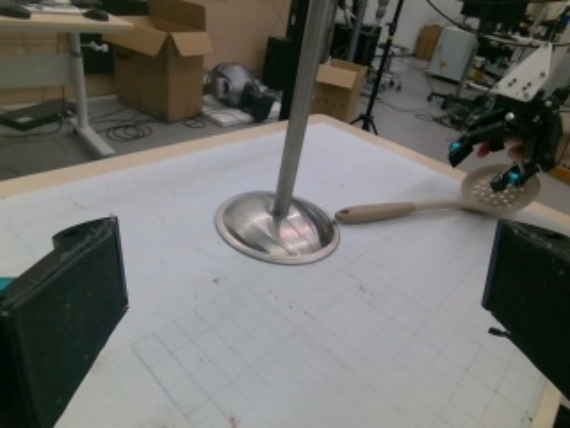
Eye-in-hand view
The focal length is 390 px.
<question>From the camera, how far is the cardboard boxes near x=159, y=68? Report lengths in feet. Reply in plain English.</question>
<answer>7.3 ft from the camera.</answer>
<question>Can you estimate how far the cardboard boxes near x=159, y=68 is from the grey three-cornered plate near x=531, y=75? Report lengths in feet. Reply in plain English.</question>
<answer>Close to 6.9 ft.</answer>
